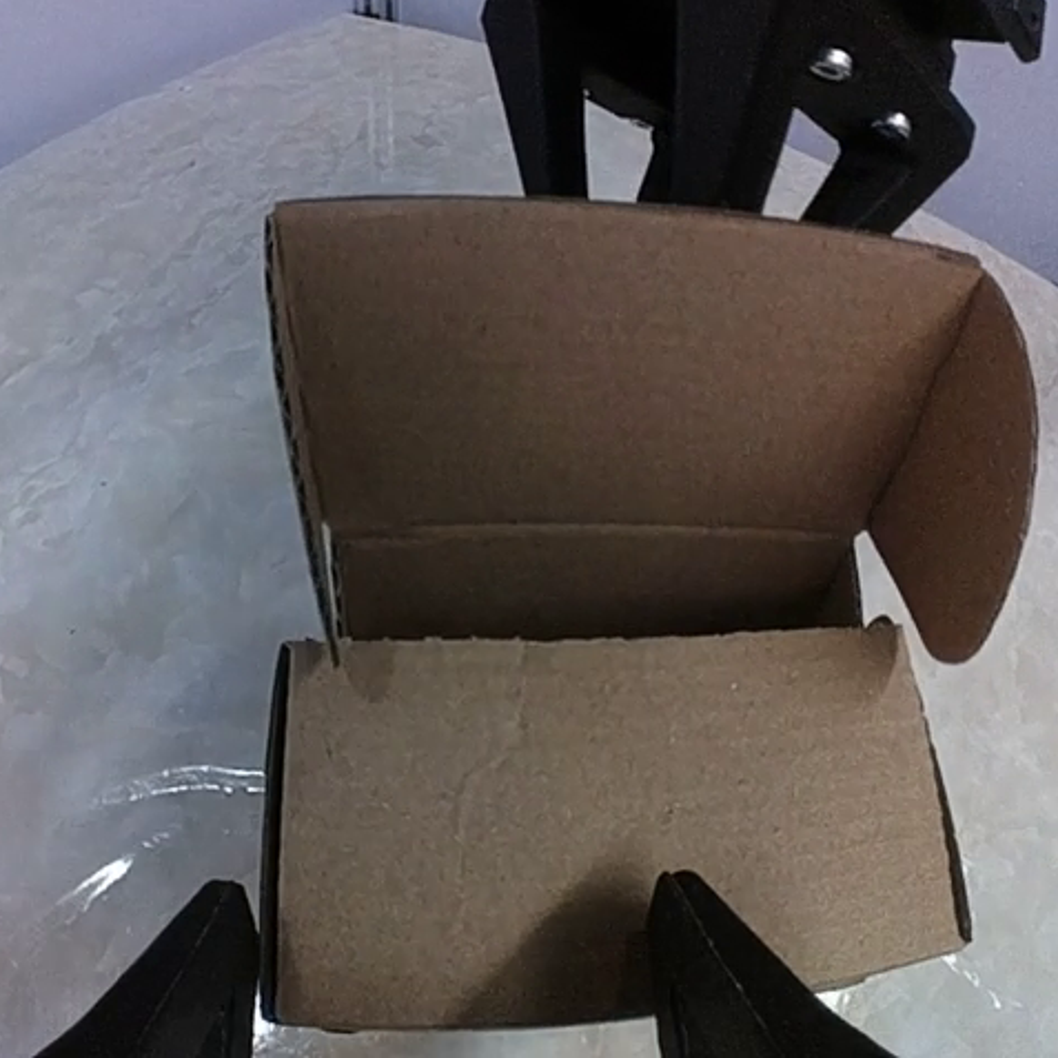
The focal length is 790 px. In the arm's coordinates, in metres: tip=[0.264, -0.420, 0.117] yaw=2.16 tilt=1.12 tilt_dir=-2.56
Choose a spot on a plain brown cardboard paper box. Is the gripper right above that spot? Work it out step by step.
Plain brown cardboard paper box: at (602, 438)
Where the gripper would land: (448, 916)
Error right in the image ~ 0.023 m
Error up in the image ~ 0.060 m
Image right, in the arm's axes = (cos(yaw), sin(yaw)) = (cos(2.16), sin(2.16)) = (-0.556, 0.831)
Image up, in the arm's axes = (-sin(yaw), cos(yaw)) = (-0.831, -0.556)
Move = error right * image right + error up * image up = 0.023 * (-0.556, 0.831) + 0.060 * (-0.831, -0.556) = (-0.063, -0.014) m
Goal = tip + move = (0.264, -0.420) + (-0.063, -0.014) = (0.201, -0.434) m
Length of the move = sqrt((-0.063)**2 + (-0.014)**2) = 0.065 m
Lined up (within 0.02 m)? 0.065 >= 0.02, so no
